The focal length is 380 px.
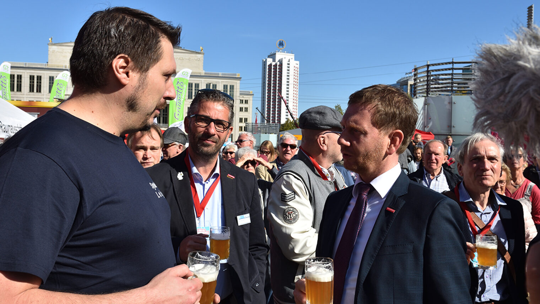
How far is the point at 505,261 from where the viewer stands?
316 cm

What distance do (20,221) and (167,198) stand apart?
1.84 meters

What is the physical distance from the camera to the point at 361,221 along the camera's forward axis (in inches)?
83.7

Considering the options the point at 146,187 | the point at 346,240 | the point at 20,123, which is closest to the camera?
the point at 146,187

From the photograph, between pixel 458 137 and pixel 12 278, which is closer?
pixel 12 278

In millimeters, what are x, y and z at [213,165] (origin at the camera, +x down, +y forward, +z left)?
(118, 3391, 507)

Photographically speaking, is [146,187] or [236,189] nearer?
[146,187]

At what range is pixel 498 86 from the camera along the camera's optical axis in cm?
97

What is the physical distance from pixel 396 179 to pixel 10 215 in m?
1.83

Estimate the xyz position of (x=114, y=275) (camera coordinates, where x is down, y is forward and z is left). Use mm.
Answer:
(499, 1535, 628)

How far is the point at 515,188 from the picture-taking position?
5562 mm

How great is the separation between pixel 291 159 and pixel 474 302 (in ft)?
6.74

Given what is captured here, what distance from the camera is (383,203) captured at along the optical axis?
6.73 feet

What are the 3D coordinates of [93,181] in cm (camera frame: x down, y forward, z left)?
(12, 148, 69)

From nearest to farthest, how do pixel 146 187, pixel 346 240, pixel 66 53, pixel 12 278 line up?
pixel 12 278
pixel 146 187
pixel 346 240
pixel 66 53

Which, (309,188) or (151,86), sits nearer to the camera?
(151,86)

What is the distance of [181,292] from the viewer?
165 centimetres

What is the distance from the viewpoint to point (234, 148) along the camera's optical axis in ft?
30.4

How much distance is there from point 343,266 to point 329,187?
4.83ft

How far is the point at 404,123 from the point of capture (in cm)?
229

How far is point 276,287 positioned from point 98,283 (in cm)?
196

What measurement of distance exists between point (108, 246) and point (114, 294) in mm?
184

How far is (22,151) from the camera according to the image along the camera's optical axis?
1.31 m
